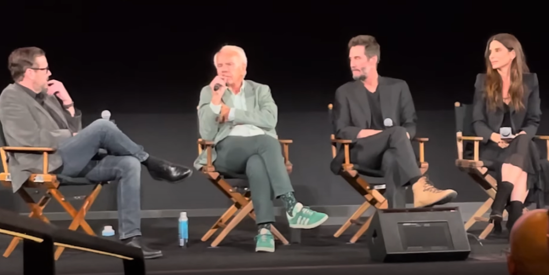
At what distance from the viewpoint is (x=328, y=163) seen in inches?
351

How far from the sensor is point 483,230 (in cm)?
732

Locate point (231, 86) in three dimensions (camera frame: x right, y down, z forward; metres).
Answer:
(-0.24, -0.28, 6.77)

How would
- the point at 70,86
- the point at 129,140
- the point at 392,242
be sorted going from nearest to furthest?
the point at 392,242 → the point at 129,140 → the point at 70,86

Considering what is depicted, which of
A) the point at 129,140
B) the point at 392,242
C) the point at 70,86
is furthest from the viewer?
the point at 70,86

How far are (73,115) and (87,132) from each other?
102cm

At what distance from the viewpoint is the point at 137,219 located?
577 cm

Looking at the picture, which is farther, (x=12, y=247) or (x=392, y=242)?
(x=12, y=247)

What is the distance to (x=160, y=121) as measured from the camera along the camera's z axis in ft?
28.7

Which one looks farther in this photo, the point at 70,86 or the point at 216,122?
the point at 70,86

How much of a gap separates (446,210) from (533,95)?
1690 millimetres

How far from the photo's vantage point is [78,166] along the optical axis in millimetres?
5891

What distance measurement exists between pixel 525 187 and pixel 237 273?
202cm

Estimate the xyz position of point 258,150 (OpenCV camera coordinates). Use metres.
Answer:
(-0.08, 0.07, 6.27)

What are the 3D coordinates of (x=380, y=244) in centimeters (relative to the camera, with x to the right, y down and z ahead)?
(45, 45, 519)

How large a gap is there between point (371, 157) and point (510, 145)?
2.45 ft

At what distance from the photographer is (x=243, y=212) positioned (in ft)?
20.9

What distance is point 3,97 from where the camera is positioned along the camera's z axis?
5934 mm

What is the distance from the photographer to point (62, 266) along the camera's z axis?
215 inches

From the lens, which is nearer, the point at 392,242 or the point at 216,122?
the point at 392,242

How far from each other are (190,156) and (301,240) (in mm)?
2196

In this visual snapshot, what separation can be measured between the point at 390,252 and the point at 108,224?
3.48m

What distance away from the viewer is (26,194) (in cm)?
607
